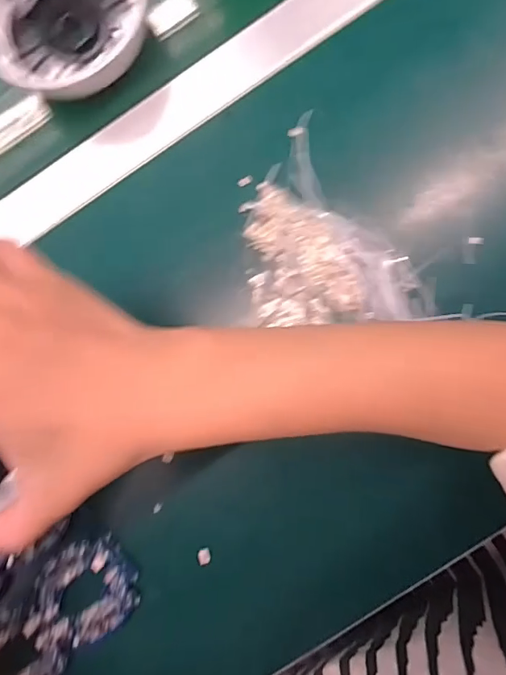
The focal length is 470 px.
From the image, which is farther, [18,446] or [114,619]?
[114,619]

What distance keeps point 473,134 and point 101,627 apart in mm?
462

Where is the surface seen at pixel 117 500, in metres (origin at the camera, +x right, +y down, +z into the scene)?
(-0.094, 0.113, 0.322)

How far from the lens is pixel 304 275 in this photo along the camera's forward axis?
32.3 centimetres

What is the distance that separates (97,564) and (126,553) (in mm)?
20

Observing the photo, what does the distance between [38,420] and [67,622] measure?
0.235m

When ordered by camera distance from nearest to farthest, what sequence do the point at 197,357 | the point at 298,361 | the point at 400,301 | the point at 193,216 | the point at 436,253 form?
the point at 197,357 → the point at 298,361 → the point at 400,301 → the point at 193,216 → the point at 436,253

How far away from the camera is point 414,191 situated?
394 millimetres

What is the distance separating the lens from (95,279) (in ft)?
1.085

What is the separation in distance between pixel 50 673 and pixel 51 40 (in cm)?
44.7

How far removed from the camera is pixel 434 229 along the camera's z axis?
398mm

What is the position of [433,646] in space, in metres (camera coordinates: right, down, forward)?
(0.093, 0.158, 0.239)

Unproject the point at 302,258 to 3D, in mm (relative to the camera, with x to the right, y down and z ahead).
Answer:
(34, -54, 322)

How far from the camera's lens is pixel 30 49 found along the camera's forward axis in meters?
0.343

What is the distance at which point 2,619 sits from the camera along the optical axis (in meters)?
0.324

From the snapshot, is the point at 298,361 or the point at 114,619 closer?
the point at 298,361

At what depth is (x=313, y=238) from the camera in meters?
0.323

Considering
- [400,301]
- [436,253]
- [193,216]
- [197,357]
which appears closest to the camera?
[197,357]

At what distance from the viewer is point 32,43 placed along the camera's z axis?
1.127ft

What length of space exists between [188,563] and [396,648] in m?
0.142

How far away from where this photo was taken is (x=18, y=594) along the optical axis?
326 millimetres

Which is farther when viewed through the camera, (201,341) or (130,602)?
(130,602)

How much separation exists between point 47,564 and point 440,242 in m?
0.394
